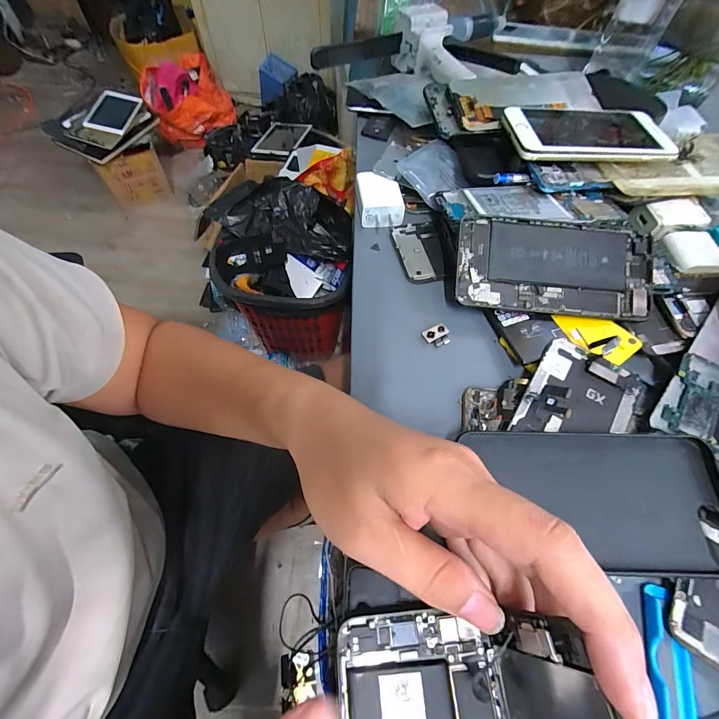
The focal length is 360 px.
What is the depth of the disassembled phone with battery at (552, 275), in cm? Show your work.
Edge pixels: (457, 259), (649, 277)
Physical size ≈ 15.5 cm
Apparent size = sqrt((649 - 457)^2 + (277 - 259)^2) = 193 px
Distance = focal length * physical size / apparent size = 360 * 15.5 / 193 = 28.9 cm
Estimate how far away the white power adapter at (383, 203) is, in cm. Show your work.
Edge pixels: (372, 171), (372, 228)
Physical size ≈ 5.5 cm
Apparent size = 228 - 171 = 57 px
Distance = focal length * physical size / apparent size = 360 * 5.5 / 57 = 34.7 cm
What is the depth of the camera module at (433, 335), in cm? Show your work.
Edge pixels: (424, 341), (448, 329)
Physical size ≈ 2.1 cm
Apparent size = sqrt((448 - 424)^2 + (341 - 329)^2) = 27 px
Distance = focal length * physical size / apparent size = 360 * 2.1 / 27 = 28.0 cm
